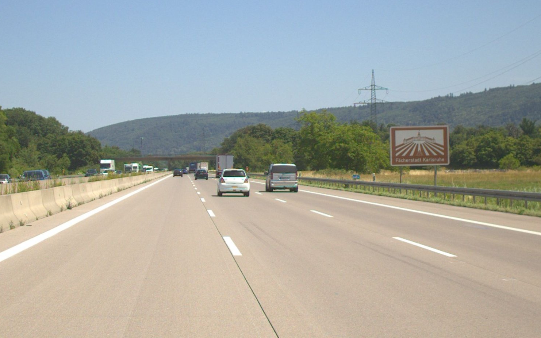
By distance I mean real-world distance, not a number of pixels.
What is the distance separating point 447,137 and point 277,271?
60000 mm

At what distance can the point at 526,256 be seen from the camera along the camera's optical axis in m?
22.5

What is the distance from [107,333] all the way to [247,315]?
80.5 inches

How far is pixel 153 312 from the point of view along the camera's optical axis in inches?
520

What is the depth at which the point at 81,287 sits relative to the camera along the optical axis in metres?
15.9

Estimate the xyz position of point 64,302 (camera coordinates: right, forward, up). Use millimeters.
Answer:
(-2349, 14221, -1519)

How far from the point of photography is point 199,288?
1596 cm

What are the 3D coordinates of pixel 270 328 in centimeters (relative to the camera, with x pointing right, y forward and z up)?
(0, 1210, -154)

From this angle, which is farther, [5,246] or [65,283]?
[5,246]

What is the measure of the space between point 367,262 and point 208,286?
5059mm

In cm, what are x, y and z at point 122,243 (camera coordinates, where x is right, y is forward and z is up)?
(-299, 2520, -149)

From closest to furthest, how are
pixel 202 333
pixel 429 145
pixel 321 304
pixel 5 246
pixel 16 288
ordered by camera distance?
pixel 202 333, pixel 321 304, pixel 16 288, pixel 5 246, pixel 429 145

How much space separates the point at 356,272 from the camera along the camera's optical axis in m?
18.7

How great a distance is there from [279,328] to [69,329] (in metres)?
2.01

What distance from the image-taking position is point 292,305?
14042mm

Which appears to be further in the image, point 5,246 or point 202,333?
point 5,246

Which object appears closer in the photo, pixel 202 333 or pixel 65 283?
pixel 202 333

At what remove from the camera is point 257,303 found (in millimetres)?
14324

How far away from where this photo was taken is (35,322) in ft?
40.5

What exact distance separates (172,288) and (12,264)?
14.9 feet

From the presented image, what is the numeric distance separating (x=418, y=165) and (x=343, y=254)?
181ft

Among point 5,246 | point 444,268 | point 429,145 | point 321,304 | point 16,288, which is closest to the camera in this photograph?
point 321,304

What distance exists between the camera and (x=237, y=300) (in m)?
14.5
